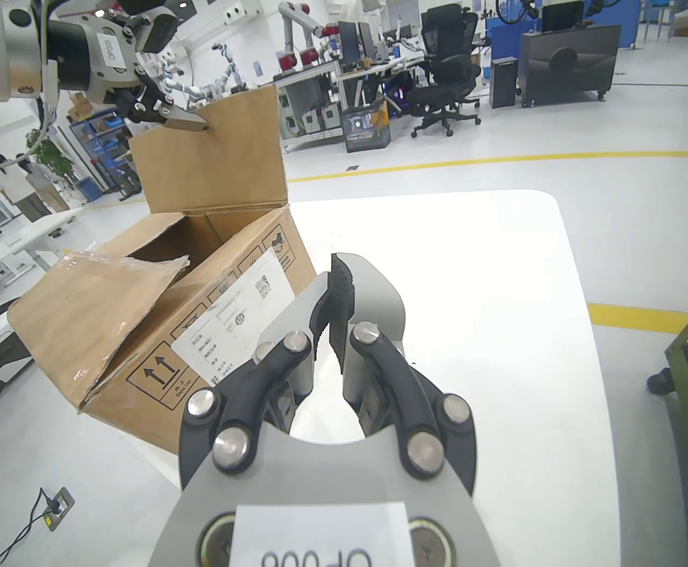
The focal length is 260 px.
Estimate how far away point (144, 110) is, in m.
0.256
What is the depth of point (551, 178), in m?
1.550
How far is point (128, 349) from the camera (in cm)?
18.3
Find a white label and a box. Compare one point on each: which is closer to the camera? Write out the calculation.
White label: pixel (221, 339), depth ~ 23.1 cm
Box: pixel (101, 321), depth ~ 19.8 cm
Comparison: 19.8 < 23.1
Closer: box
